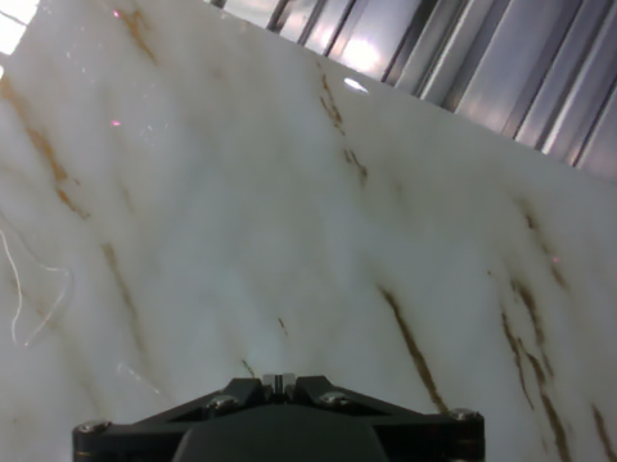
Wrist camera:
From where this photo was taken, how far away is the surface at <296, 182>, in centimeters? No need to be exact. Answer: around 36 cm
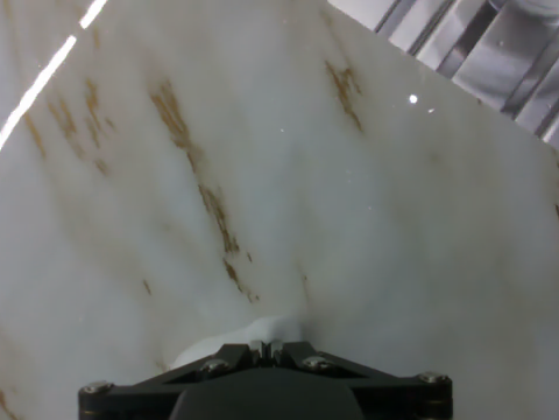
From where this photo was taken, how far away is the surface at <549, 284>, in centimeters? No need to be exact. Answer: around 28 cm
